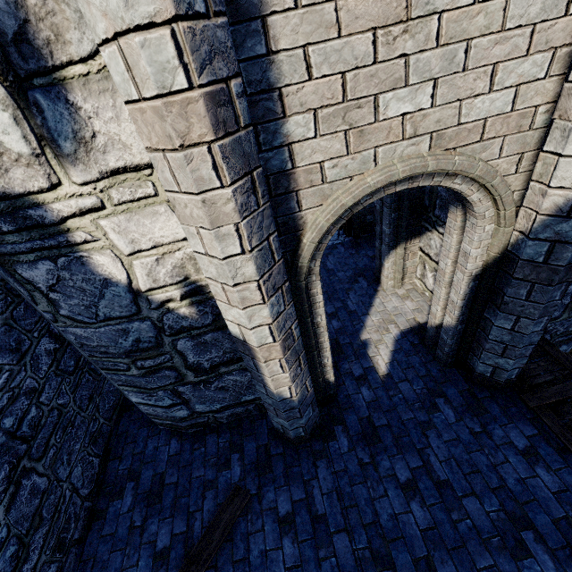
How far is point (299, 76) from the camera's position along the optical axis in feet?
6.20

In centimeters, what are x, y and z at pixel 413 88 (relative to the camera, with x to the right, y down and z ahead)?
(91, -142, 205)

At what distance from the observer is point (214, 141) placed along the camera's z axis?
1.54m

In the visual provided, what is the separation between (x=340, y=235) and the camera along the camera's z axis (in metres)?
7.95

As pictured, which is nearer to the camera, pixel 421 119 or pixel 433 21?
pixel 433 21

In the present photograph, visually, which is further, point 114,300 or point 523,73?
point 114,300

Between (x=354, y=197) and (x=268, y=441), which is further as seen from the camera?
(x=268, y=441)

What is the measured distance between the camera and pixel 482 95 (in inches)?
84.9

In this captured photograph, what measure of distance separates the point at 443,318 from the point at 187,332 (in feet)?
11.9

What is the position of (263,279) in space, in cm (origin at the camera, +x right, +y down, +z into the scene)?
(-17, -5, 219)

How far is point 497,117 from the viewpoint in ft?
7.47

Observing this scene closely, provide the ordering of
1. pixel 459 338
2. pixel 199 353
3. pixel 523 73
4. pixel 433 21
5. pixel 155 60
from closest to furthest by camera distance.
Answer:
1. pixel 155 60
2. pixel 433 21
3. pixel 523 73
4. pixel 199 353
5. pixel 459 338

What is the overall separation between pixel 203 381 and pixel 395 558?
9.23ft

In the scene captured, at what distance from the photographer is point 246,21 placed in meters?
1.68

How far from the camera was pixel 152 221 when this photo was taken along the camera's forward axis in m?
2.35

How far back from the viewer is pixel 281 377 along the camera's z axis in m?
2.97

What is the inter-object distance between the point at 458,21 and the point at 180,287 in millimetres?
2907

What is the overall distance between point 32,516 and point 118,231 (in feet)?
10.9

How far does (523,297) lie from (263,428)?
12.1 feet

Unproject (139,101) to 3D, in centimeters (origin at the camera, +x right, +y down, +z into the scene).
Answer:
(-75, -95, 148)

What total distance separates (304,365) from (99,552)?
3.39m

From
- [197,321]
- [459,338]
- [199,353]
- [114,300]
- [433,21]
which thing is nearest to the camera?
[433,21]

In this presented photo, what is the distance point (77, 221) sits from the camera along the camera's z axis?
2.24 meters
